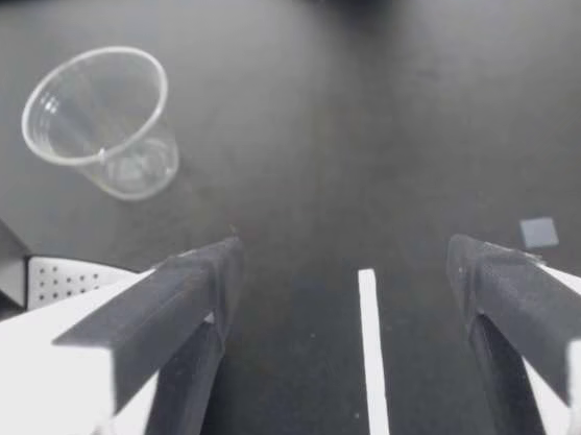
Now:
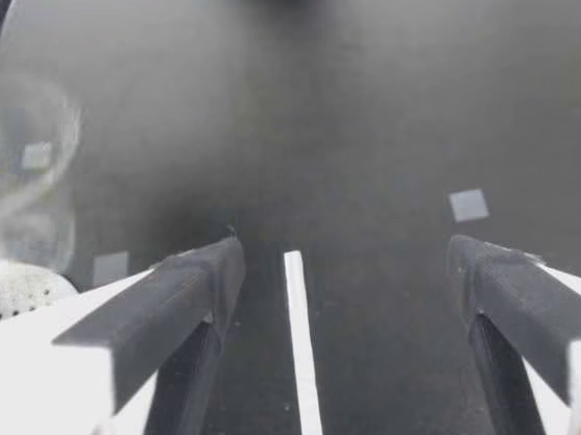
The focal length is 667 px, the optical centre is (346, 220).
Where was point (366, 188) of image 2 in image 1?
[439, 210]
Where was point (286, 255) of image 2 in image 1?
[360, 272]
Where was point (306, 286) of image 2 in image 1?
[378, 302]
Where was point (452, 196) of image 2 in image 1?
[522, 223]
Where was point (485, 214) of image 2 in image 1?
[555, 241]
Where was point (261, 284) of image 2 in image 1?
[336, 297]
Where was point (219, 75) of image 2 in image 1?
[302, 98]
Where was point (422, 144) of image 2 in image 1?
[495, 170]
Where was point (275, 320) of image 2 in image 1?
[349, 333]
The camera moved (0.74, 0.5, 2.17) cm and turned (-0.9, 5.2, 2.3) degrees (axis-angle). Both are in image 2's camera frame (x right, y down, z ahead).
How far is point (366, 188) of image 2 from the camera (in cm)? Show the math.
Same point in image 1: (439, 210)
Lens distortion: small
Corrected for the turn = (439, 210) rotated by (0.9, -5.2, -2.3) degrees = (377, 197)
Shift in x = 377 - 366 = 11 px
Pixels from centre = 377 - 346 = 31 px
Depth = (focal length * move right - pixels from centre * move ahead) / shift = (667 * 0.74 - 31 * 2.17) / 11 = (493.58 - 67.27) / 11 = 426.31 / 11 = 38.8 cm
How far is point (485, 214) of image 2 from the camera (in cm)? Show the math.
Same point in image 1: (555, 241)
Lens distortion: small
Corrected for the turn = (555, 241) rotated by (0.9, -5.2, -2.3) degrees = (491, 223)
Shift in y = 223 - 214 = 9 px, too small to triangulate
Depth by eye ≈ 37.9 cm
